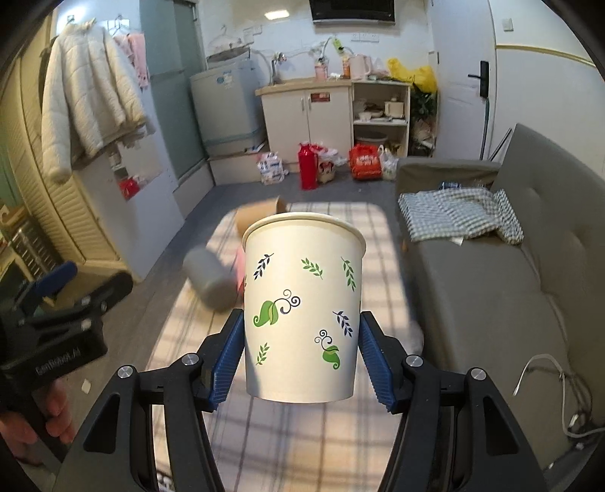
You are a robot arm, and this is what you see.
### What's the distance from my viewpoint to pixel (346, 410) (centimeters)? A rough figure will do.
Its depth is about 23 centimeters.

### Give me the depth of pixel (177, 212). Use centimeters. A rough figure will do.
That's 151 centimeters.

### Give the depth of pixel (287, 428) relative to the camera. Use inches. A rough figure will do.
I'd estimate 9 inches.

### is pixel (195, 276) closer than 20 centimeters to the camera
No.

